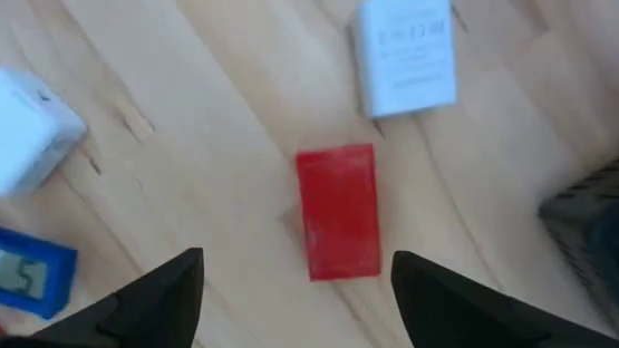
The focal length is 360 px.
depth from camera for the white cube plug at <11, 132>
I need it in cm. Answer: about 15 cm
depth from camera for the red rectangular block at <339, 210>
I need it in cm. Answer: about 16 cm
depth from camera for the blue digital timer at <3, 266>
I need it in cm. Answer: about 18 cm
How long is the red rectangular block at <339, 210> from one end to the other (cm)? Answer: about 6 cm
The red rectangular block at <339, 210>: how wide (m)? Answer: about 0.03 m
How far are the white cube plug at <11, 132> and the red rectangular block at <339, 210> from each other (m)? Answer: about 0.15 m
